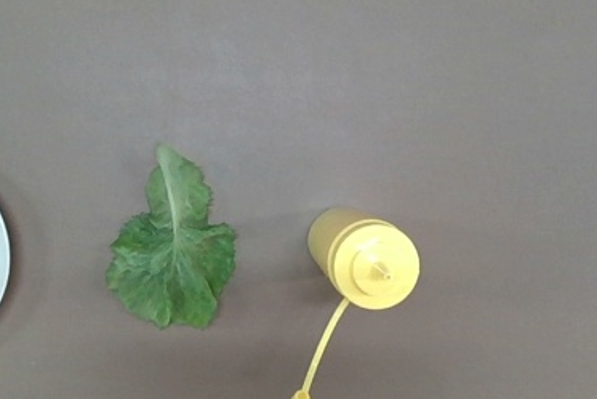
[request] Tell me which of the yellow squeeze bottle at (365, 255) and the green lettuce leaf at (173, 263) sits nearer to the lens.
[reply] yellow squeeze bottle
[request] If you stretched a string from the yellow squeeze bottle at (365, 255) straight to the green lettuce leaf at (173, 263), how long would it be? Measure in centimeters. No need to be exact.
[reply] 22
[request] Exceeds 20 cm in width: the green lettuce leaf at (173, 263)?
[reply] no
